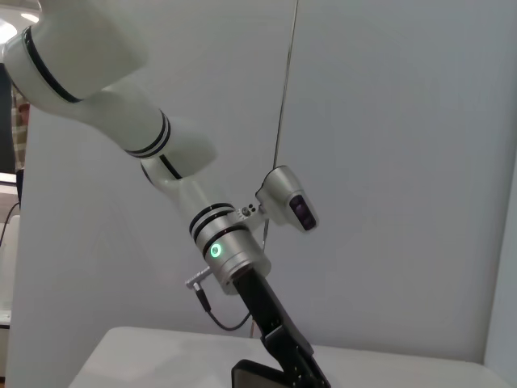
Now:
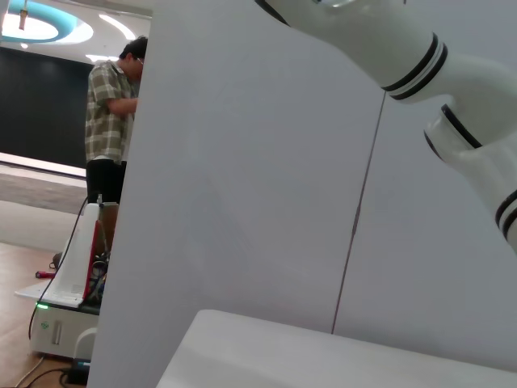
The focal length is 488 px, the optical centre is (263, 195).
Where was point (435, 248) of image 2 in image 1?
[343, 245]
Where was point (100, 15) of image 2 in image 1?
[22, 14]
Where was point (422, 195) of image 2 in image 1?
[327, 193]
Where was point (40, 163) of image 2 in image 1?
out of view
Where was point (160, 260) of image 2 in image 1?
[65, 279]
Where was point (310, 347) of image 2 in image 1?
[221, 356]
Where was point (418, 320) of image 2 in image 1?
[331, 317]
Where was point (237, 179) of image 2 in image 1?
[141, 190]
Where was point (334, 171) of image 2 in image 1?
[241, 175]
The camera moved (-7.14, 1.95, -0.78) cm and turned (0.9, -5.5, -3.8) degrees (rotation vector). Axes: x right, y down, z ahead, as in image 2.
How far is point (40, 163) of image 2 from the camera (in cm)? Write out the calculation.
Same point in image 1: out of view, so can't triangulate
Estimated depth ~ 412.8 cm
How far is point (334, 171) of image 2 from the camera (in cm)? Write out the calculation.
Same point in image 1: (241, 175)
Lens distortion: small
Corrected for the turn = (241, 175) rotated by (-0.9, 5.5, 3.8) degrees = (289, 183)
Shift in x = 289 - 334 = -45 px
Pixels from centre = 289 - 263 = 26 px
Depth = (focal length * move right - pixels from centre * move ahead) / shift = (488 * (-7.14) - 26 * (-0.78)) / (-45) = (-3484.32 - (-20.28)) / (-45) = -3464.04 / (-45) = 77.0 cm
